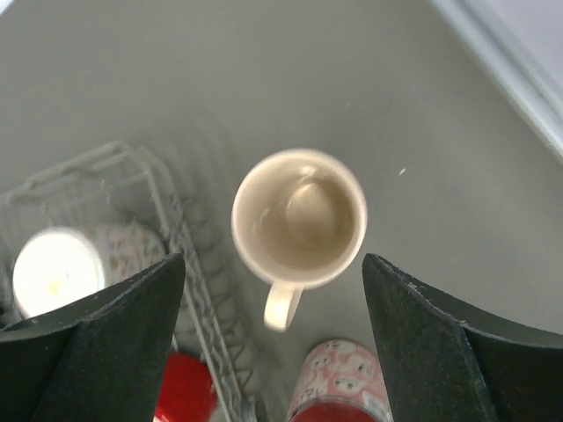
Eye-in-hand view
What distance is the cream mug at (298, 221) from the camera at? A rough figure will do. around 15 inches
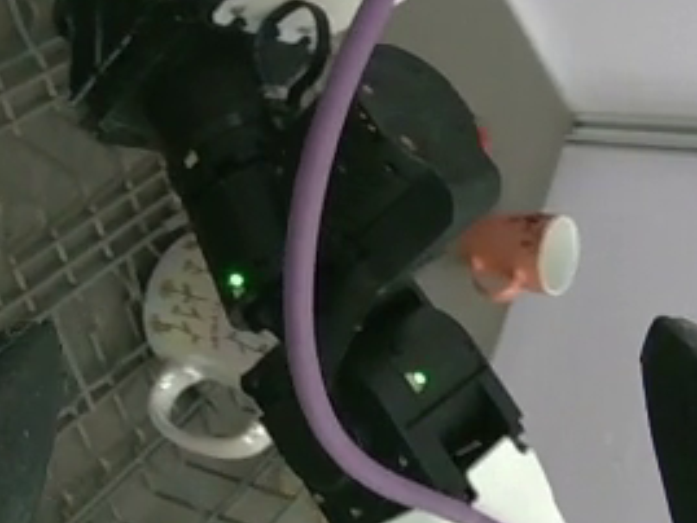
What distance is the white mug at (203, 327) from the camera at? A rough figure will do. around 23 inches
